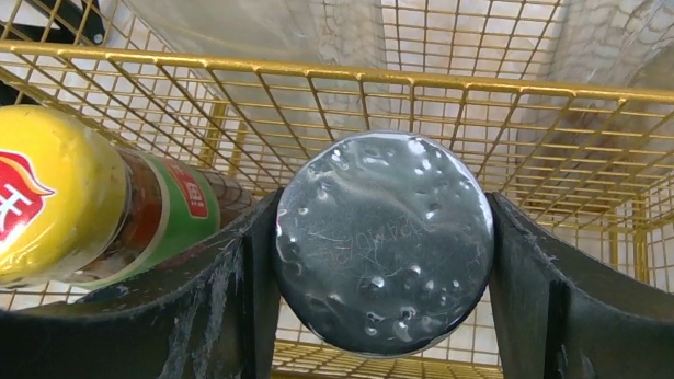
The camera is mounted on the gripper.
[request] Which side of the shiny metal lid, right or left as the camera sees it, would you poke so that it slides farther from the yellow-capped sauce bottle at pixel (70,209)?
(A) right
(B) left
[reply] B
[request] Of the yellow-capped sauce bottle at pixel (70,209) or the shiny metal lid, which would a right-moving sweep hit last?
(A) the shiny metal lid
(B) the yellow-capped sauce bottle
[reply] A
